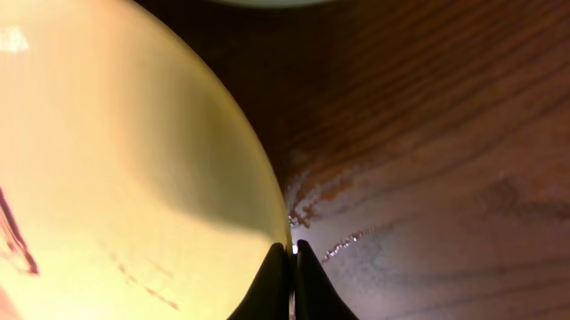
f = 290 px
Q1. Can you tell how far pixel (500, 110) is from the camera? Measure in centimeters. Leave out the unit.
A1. 12.9

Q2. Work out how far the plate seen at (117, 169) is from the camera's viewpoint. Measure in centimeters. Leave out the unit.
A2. 13.2

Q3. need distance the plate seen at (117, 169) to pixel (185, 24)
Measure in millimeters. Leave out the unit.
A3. 72

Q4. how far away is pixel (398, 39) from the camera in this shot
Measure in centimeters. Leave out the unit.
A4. 12.3

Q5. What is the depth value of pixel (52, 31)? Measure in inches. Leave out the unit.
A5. 4.7

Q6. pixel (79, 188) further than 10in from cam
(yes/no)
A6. No.

